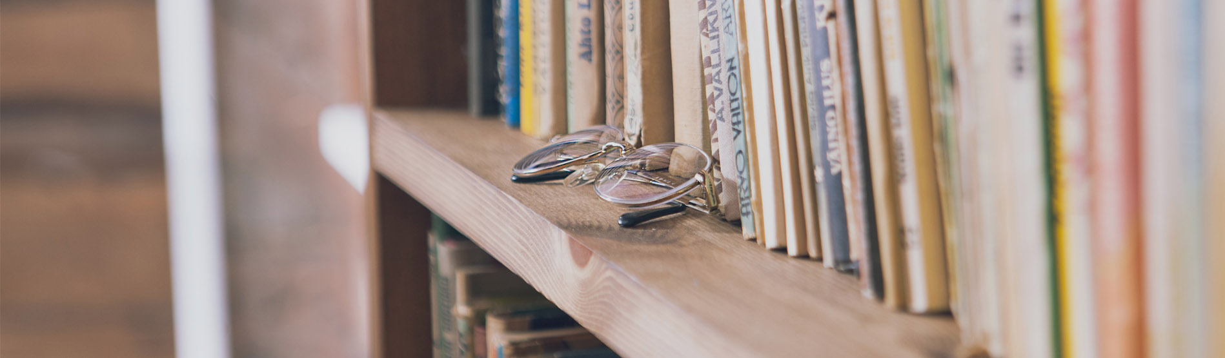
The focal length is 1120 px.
**Question:** What's the camera depth reading for the eyeglasses at pixel (626, 172)?
**Answer:** 729 millimeters

**Question:** How far does the metal eyeglass frame at pixel (646, 177) sit from the eyeglasses at pixel (626, 172)?
**Answer:** 17 millimeters

**Question:** What depth would a depth sensor at the camera report for the metal eyeglass frame?
**Answer:** 719 millimeters

